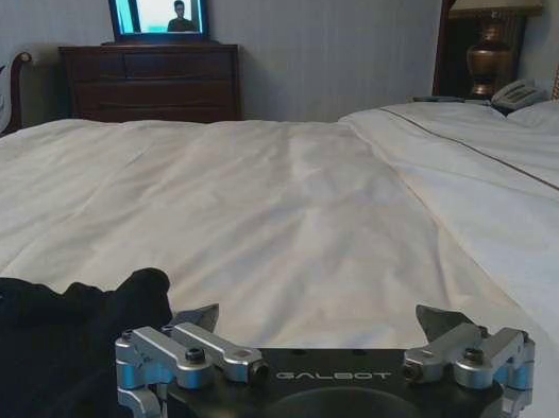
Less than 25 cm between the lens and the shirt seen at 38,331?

No

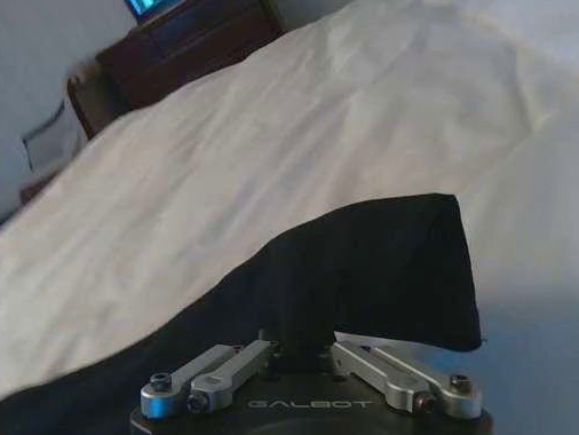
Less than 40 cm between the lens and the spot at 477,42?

No

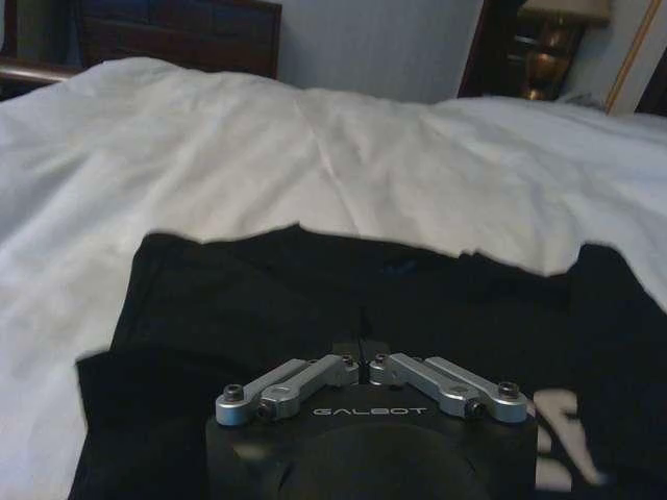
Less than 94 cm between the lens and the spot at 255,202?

Yes

